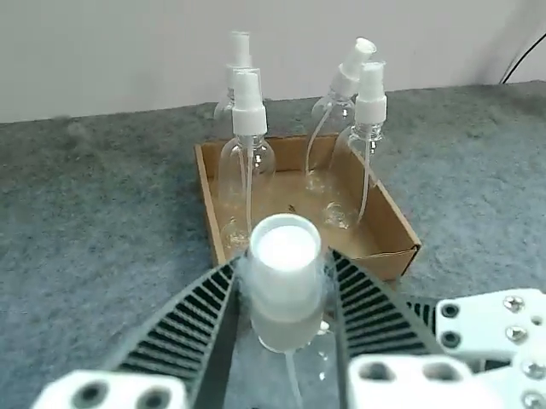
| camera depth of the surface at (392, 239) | 310 mm |
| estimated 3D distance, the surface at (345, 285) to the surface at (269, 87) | 449 mm |
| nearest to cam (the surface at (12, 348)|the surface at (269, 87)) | the surface at (12, 348) |
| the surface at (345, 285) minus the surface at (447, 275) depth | -203 mm |
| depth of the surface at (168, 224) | 317 mm |
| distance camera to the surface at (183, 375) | 82 mm |
